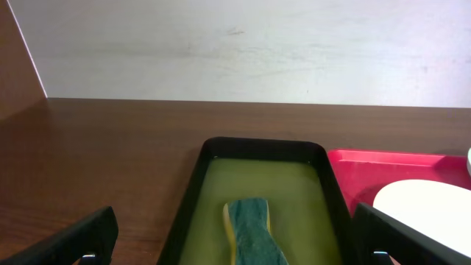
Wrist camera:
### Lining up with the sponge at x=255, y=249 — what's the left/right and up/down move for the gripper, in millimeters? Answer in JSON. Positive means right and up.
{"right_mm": 19, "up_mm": -131}

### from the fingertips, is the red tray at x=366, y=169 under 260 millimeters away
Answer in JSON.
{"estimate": false}

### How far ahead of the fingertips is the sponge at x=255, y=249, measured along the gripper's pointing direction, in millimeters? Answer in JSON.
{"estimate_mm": 86}

